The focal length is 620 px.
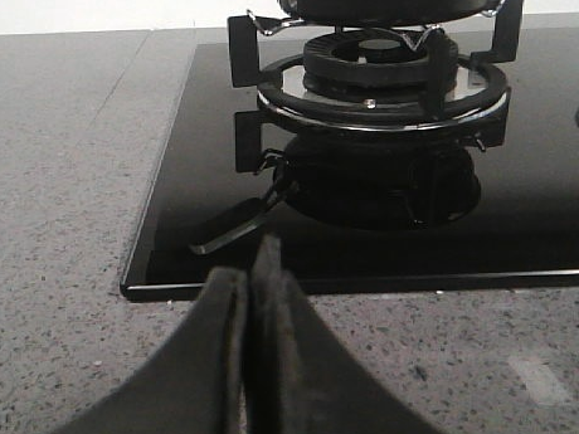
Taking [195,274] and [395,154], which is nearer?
[195,274]

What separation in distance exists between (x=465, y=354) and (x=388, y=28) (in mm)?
214

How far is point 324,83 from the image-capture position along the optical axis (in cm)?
42.2

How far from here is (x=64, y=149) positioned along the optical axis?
0.389 m

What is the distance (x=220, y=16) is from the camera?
69.0 cm

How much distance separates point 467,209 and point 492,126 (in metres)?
0.116

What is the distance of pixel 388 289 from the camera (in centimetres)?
25.2

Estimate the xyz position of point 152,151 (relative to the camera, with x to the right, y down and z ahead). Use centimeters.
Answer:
(-8.6, -4.1, 38.2)

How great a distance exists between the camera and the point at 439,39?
0.368 meters

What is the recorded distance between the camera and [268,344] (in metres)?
0.099

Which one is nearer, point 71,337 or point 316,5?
point 71,337

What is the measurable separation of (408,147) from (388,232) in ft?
0.328

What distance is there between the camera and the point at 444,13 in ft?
1.169

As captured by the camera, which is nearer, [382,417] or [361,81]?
[382,417]

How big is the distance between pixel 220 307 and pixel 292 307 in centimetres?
1.2

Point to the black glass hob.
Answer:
[558, 214]

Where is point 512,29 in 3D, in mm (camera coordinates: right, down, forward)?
(166, -140, 462)

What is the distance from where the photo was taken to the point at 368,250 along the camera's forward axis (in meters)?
0.272
